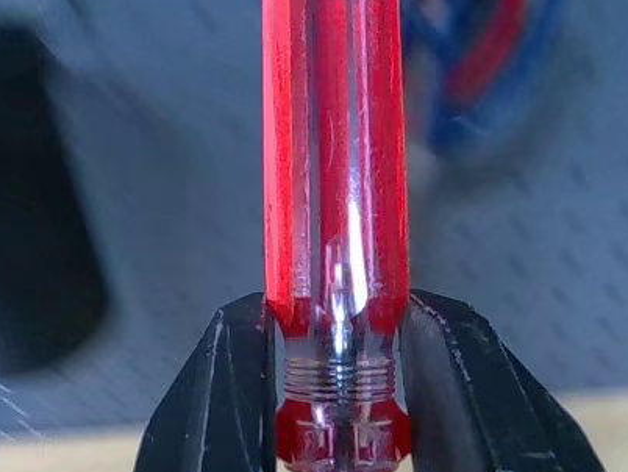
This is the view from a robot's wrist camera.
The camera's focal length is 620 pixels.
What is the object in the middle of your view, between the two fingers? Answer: A screwdriver handle
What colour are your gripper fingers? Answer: Black
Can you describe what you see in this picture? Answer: A clear and red plastic screwdriver handle is held upright between my two black gripper fingers, with a grey surface and some blurry objects behind it.
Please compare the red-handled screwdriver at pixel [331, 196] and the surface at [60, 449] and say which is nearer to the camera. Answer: The red-handled screwdriver at pixel [331, 196].
